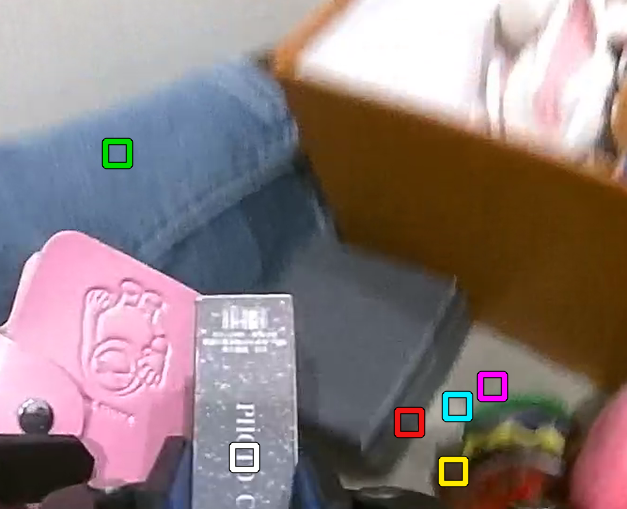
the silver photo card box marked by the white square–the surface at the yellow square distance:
15.3 cm
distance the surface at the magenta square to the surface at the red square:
3.6 cm
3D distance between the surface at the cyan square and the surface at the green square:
18.1 cm
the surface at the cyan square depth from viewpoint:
27.0 cm
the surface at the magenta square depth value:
26.8 cm
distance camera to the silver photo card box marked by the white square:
12.0 cm
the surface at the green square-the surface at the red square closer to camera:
the surface at the red square
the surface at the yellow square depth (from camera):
25.1 cm
